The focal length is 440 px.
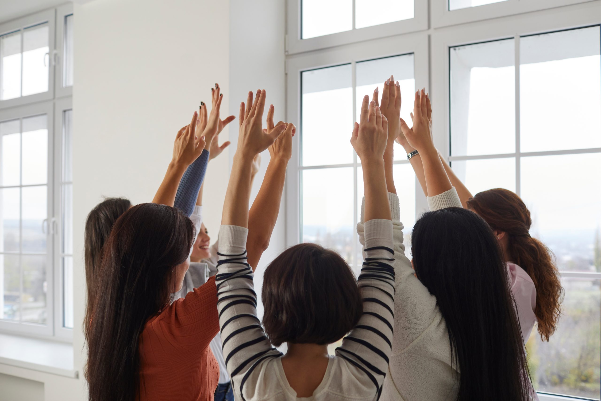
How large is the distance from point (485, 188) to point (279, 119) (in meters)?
1.11

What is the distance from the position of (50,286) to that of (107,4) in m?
2.05

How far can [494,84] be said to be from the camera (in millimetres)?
1935

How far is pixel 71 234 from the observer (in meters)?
3.30

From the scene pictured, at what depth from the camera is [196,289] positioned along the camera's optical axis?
98 centimetres

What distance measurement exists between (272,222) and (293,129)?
11.5 inches

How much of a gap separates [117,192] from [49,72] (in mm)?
1508

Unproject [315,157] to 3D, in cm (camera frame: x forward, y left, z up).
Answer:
(238, -8, 24)

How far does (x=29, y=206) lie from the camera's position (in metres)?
3.45

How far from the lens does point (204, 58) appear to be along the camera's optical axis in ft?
7.22

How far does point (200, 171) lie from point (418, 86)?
1.19 meters

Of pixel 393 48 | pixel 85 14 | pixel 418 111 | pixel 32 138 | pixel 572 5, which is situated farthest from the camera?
pixel 32 138

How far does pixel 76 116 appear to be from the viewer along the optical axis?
2.72 m

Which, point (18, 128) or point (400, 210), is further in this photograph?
point (18, 128)

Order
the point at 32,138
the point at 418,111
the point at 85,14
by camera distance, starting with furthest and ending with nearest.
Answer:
the point at 32,138
the point at 85,14
the point at 418,111

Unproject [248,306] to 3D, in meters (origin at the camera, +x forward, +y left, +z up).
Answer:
(0.84, 0.10, -0.20)

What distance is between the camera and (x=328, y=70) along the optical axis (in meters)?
2.35

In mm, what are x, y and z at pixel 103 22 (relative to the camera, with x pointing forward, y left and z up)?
(2611, 1173, 1059)

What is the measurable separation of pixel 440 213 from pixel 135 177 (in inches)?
76.4

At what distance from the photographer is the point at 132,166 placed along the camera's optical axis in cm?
247

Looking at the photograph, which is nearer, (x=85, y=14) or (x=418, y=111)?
(x=418, y=111)

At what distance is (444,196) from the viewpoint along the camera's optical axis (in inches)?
46.5

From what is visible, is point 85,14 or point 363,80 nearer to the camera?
point 363,80
